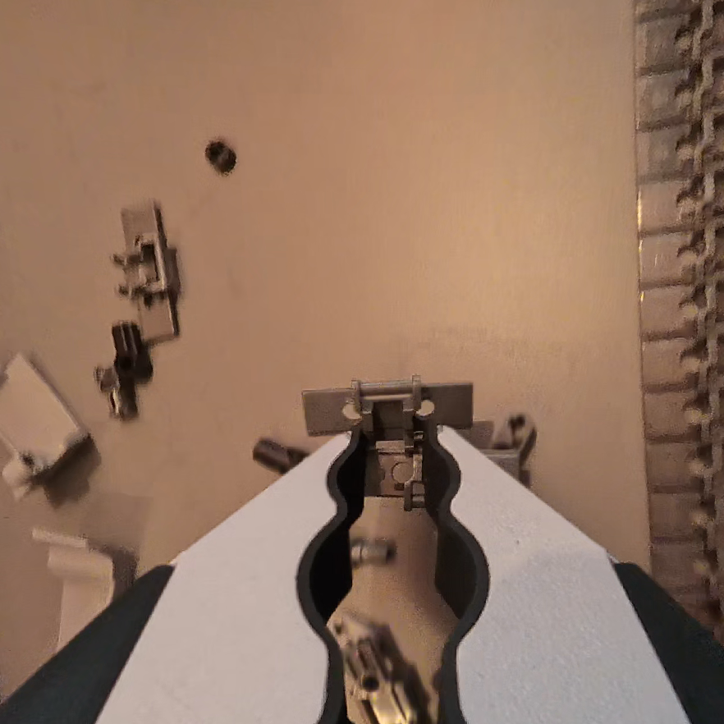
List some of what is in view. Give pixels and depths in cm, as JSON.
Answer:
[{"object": "small grey track link", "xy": [387, 404], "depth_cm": 14.8}, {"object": "grey bent beam", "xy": [382, 689], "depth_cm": 16.3}]

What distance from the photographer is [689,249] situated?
6.40 inches

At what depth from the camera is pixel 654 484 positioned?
0.511 ft

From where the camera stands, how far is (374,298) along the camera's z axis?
0.186 metres

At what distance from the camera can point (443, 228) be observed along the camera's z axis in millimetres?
182

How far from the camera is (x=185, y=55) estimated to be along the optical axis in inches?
8.35

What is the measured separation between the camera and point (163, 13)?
216mm

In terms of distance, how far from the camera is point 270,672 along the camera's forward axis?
0.072m

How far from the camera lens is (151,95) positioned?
21.4cm
